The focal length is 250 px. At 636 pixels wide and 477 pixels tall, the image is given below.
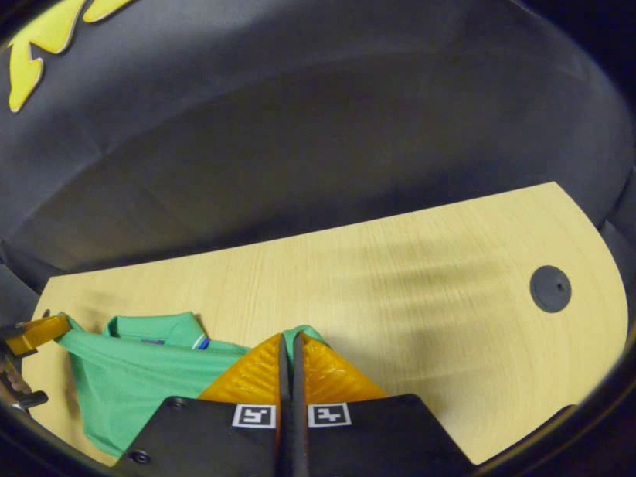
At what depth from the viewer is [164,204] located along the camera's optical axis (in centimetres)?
23.4

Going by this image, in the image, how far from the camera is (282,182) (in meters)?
0.231

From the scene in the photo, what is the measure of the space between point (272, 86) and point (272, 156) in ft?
0.237

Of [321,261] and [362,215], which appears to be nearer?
[321,261]

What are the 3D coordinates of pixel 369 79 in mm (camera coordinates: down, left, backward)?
(-139, -45, -152)

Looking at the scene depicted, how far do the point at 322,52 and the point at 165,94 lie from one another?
12.9 cm

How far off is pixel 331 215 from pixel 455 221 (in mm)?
136

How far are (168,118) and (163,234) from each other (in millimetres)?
179

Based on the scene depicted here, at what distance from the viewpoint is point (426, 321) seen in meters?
0.171

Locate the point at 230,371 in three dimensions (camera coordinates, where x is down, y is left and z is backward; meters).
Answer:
(0.069, 0.037, -0.092)

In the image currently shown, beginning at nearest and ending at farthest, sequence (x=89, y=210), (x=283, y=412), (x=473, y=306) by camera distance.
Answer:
(x=283, y=412) → (x=473, y=306) → (x=89, y=210)

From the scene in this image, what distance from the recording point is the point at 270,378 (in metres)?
0.090

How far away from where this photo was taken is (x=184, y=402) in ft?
0.188

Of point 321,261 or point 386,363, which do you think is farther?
point 321,261

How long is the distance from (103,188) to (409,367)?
36.1 centimetres

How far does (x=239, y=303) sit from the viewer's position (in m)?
0.227

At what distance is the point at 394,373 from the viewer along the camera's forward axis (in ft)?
0.488

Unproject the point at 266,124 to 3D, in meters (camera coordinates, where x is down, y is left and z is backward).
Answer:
(-0.106, 0.039, -0.179)

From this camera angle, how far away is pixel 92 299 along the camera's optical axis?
28.0cm

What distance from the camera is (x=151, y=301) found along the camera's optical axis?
25.2 centimetres

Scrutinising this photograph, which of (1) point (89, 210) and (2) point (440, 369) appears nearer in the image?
(2) point (440, 369)

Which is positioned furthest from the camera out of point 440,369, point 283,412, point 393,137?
point 393,137

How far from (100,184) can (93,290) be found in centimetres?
25.6
